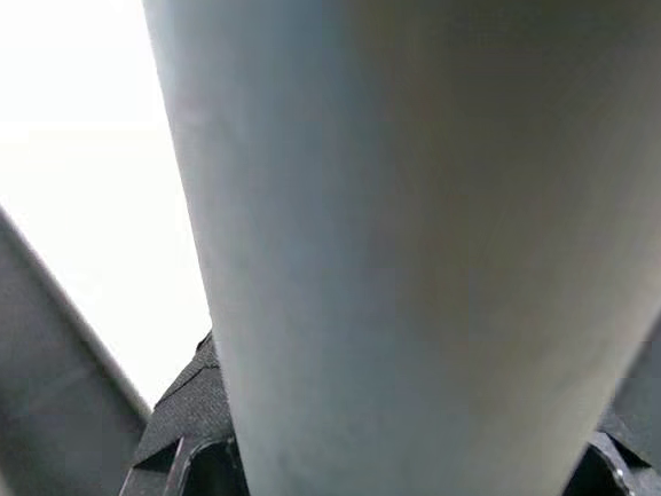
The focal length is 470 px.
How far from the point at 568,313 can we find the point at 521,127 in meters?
0.02

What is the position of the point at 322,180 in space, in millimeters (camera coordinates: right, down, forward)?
(-1, -6, 43)

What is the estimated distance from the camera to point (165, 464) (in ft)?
0.20

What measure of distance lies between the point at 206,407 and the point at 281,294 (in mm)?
27

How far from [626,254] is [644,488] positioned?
3.6cm

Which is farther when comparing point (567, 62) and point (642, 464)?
point (642, 464)

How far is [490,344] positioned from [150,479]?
46 millimetres

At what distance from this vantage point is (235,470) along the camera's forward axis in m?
0.06

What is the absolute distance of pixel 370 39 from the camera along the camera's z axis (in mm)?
38

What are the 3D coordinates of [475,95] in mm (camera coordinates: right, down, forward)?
(12, -13, 39)

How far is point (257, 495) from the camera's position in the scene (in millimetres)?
65

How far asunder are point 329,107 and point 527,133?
17 millimetres

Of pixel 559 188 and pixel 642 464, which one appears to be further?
pixel 642 464

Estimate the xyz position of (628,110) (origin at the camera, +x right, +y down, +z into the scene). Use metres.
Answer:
(0.025, -0.012, 0.040)

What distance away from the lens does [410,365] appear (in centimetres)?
5.0

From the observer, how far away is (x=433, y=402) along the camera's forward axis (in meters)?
0.05

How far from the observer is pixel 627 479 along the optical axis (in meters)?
0.06

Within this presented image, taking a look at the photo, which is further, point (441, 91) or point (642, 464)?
point (642, 464)

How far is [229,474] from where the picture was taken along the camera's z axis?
0.06m

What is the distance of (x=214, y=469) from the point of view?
0.06 meters
